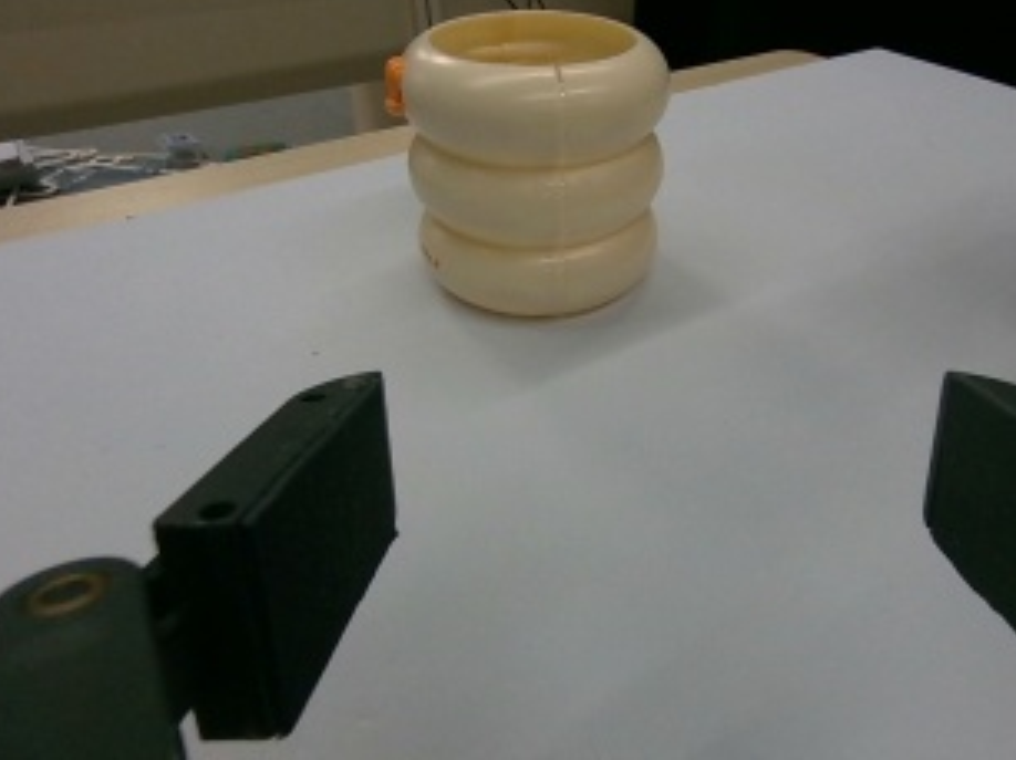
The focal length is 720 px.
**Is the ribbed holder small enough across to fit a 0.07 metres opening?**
no

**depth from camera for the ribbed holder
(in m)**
approx. 0.249 metres

